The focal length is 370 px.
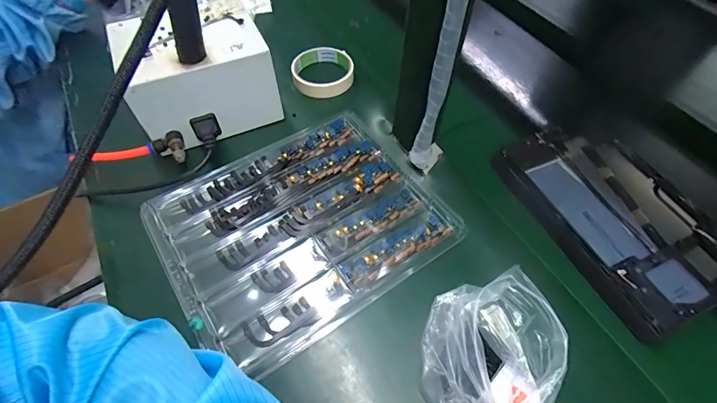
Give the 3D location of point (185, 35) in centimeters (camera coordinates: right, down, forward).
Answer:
(-17.6, -16.8, 38.1)

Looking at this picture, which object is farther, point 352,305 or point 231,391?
point 352,305

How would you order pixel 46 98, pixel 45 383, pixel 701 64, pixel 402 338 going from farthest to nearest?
pixel 701 64
pixel 46 98
pixel 402 338
pixel 45 383

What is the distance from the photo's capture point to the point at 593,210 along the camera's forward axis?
1.317 feet

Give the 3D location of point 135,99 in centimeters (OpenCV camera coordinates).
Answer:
(-23.1, -10.5, 39.0)

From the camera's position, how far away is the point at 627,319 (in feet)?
1.13

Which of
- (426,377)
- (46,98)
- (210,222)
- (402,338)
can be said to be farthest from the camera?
(46,98)

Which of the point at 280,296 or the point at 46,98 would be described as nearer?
the point at 280,296

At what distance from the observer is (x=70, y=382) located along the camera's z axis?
0.822ft

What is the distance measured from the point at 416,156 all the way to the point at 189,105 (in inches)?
10.33

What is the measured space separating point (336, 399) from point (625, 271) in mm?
297

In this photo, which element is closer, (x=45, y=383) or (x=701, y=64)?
(x=45, y=383)

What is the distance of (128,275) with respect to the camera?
0.47 m

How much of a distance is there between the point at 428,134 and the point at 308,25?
1.325 ft

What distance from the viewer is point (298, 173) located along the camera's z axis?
43.2 centimetres

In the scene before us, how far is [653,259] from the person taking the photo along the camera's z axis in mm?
370

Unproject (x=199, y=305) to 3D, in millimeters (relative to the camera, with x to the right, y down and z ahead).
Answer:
(-147, 96, 346)

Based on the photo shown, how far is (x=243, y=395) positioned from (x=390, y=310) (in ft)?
0.48

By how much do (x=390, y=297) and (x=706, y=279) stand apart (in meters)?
0.31

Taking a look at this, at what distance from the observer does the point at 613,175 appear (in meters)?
0.43

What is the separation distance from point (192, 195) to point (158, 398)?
226 mm

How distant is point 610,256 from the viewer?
36.9 centimetres

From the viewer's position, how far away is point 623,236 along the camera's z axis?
0.38 metres
